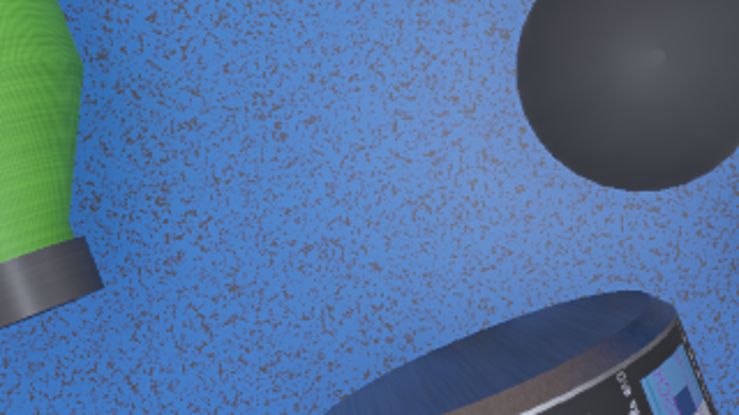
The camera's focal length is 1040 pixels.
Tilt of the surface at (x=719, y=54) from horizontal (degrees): 27 degrees
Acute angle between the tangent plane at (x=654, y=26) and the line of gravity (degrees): 79 degrees
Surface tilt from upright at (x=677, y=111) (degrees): 66 degrees
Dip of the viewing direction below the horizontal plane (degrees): 82 degrees
